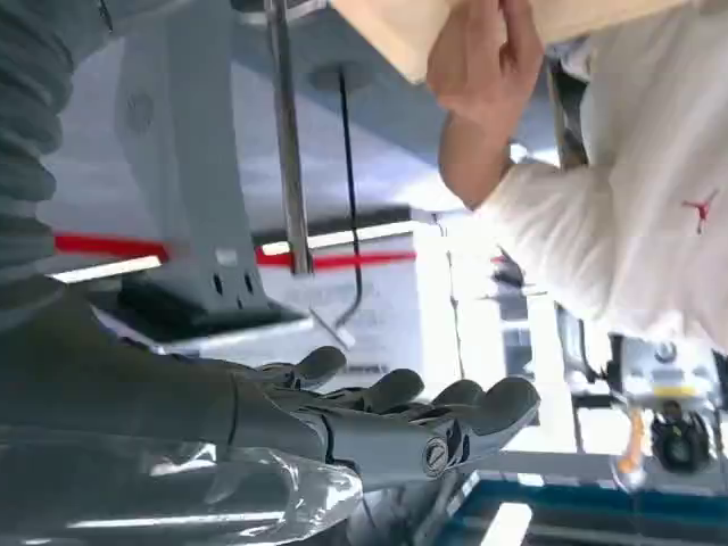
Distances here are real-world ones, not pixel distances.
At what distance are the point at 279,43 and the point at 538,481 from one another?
371.2cm

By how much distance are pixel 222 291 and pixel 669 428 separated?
4.987ft

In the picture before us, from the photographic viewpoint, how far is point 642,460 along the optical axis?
164.7cm

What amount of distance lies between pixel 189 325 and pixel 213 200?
0.31 m

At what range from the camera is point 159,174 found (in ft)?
3.64

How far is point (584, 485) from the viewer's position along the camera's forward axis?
12.258 ft

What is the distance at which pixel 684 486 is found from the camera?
3.48 m

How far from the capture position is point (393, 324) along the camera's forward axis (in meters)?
4.69

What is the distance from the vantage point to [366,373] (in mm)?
4749

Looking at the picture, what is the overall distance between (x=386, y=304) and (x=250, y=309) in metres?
3.58

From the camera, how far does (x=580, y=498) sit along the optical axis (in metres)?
3.70

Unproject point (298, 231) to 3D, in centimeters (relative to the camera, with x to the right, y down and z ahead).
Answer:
(-19.3, -12.4, 147.9)

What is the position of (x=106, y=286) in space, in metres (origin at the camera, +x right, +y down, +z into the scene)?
(-0.548, 0.028, 1.064)

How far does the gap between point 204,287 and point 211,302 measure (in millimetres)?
34

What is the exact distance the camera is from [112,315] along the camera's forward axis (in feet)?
3.09

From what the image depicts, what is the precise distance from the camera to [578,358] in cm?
175.1

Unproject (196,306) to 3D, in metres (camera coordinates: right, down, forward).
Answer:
(-0.347, 0.070, 1.031)
